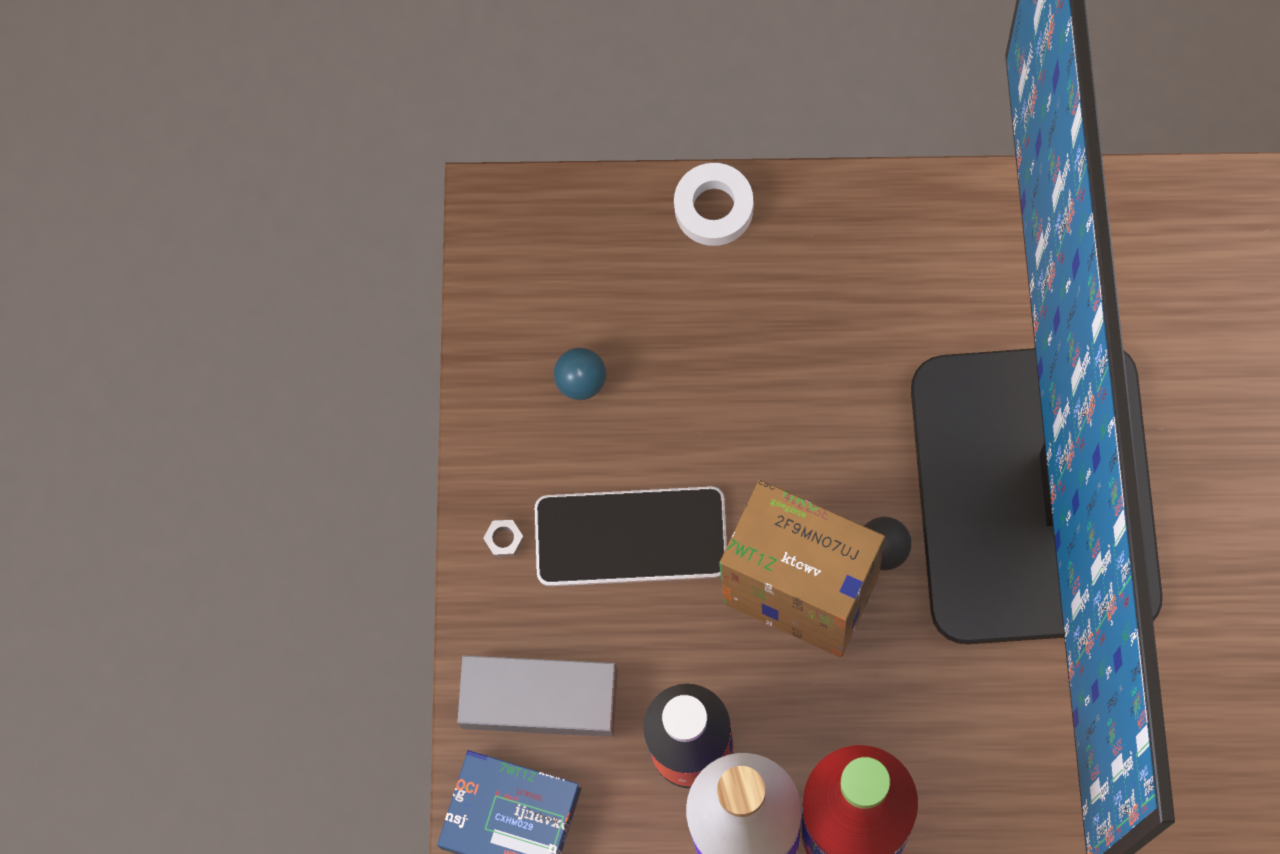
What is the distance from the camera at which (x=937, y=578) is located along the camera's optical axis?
6.697ft

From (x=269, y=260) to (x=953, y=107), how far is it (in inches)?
30.17

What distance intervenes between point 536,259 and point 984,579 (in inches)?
16.57

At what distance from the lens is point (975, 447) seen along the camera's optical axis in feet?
6.771

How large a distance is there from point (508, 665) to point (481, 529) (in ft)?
0.382

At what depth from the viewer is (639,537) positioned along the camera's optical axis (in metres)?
2.062

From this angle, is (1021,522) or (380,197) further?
(380,197)

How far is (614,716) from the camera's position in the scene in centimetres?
203.3

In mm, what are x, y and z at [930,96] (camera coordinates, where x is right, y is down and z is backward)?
(318, -362, -3032)

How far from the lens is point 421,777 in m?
2.878

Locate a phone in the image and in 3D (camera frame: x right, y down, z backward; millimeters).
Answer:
(630, 536), at (-7, 82, -2062)

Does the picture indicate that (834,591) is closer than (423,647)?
Yes

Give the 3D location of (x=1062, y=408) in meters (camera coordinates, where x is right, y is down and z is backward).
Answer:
(0.276, -0.012, -1.811)

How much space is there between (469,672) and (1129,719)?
0.586 metres

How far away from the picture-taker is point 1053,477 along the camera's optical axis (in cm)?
189.2

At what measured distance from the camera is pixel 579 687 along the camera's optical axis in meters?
2.011

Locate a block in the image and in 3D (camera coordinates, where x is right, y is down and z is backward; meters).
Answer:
(537, 696), at (-0.074, 0.196, -2.011)

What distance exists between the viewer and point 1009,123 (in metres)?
3.020

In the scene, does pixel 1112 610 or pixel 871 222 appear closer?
pixel 1112 610
